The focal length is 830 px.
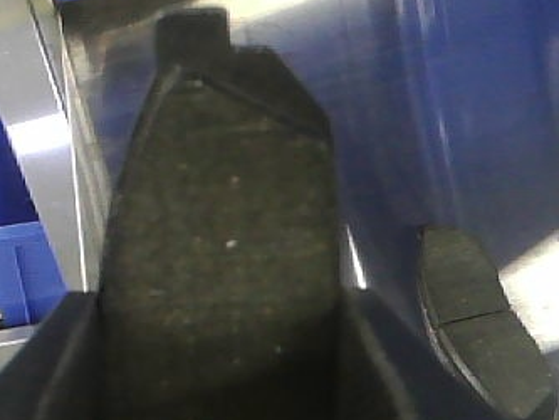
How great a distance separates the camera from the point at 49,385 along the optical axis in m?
0.09

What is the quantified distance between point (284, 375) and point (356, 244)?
0.29 meters

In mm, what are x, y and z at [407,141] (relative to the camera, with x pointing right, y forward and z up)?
(69, 457, 37)

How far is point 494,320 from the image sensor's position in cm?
36.6

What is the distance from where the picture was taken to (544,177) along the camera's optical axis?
0.43 meters

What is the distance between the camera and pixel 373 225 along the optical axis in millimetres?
418

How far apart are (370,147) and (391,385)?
1.209 feet

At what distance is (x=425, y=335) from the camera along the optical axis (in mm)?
374

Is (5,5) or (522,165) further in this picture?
(5,5)

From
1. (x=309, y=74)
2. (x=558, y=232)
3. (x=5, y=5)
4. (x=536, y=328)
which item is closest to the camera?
(x=536, y=328)

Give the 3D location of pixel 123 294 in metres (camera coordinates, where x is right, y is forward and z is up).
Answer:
(-0.022, 0.116, -0.012)

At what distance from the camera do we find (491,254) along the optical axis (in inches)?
15.75

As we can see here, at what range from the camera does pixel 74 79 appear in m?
0.52

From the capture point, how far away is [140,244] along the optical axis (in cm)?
11.4

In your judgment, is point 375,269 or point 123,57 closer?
point 375,269

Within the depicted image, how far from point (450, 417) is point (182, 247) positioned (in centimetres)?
4.4

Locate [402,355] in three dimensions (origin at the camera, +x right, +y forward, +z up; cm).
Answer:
(1.4, 10.2, -1.7)

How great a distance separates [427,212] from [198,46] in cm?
32.2

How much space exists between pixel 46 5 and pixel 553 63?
13.31 inches

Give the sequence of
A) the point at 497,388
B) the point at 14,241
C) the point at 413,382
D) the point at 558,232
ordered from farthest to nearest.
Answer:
the point at 14,241 → the point at 558,232 → the point at 497,388 → the point at 413,382

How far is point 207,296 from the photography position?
0.383 ft

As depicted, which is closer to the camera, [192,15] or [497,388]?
[192,15]

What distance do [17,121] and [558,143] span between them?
39.0 centimetres
